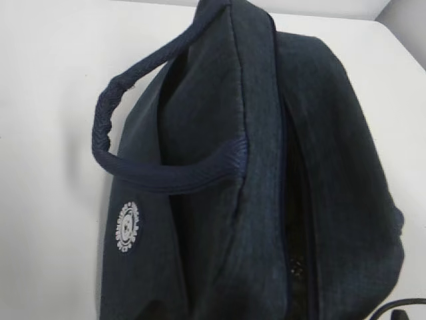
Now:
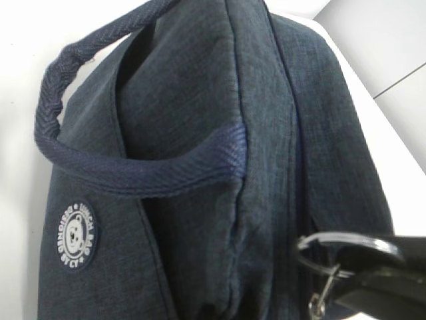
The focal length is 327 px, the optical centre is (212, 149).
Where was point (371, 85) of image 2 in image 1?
out of view
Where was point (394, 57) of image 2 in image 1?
out of view
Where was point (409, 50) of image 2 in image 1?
out of view
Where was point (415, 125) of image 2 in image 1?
out of view
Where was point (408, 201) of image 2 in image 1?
out of view
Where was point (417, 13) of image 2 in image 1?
out of view
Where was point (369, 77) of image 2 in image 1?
out of view
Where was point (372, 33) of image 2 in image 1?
out of view
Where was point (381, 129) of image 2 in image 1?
out of view
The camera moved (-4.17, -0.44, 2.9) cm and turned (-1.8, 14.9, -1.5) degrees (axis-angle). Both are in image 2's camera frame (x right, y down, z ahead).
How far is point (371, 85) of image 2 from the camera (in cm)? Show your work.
Same point in image 1: out of view, so can't triangulate
Depth ≈ 72.8 cm
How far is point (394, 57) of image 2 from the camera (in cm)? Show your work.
Same point in image 1: out of view, so can't triangulate
Depth ≈ 69.1 cm
